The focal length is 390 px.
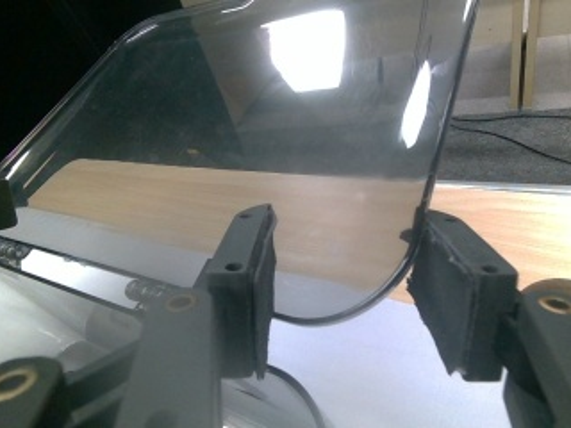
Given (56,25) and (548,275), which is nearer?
(548,275)

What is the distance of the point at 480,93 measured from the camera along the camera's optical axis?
1.347 metres

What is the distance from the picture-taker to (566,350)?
0.053 meters

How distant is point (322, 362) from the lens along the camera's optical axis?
0.606 ft

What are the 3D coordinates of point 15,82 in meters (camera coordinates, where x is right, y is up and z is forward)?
(-0.771, 0.376, 1.152)

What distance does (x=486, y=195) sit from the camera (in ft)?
0.805

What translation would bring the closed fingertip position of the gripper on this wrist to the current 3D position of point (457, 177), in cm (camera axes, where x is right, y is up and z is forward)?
(50.3, 11.6, 102.3)

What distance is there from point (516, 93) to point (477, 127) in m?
0.151

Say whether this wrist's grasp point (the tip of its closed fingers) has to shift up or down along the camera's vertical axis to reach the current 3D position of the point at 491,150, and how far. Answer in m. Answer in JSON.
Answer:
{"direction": "up", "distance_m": 0.202}

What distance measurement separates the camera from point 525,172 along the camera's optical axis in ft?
3.465

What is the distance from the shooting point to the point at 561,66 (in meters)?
1.255

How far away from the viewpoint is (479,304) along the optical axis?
6.8 centimetres

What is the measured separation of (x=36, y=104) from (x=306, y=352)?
132.4 centimetres

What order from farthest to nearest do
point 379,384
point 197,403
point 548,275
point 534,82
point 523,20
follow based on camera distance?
1. point 534,82
2. point 523,20
3. point 548,275
4. point 379,384
5. point 197,403

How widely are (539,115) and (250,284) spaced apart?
1.411 metres

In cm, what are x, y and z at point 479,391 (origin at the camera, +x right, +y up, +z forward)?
(7.8, -7.2, 15.1)

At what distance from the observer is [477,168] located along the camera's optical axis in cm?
113.0

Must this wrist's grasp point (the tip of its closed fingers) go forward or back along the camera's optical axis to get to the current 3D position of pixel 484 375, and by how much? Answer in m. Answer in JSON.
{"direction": "back", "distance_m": 0.040}

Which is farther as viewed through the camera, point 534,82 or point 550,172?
point 534,82

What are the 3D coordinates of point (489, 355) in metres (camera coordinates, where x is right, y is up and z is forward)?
(0.039, -0.027, 0.070)

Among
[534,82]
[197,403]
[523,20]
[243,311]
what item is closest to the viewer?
[197,403]

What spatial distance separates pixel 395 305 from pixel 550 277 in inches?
3.34

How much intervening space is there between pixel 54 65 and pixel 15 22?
0.445 ft

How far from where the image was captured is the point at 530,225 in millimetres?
218

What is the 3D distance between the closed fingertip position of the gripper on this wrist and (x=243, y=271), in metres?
0.044

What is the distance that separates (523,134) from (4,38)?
153.5 centimetres

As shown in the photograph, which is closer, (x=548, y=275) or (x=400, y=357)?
(x=400, y=357)
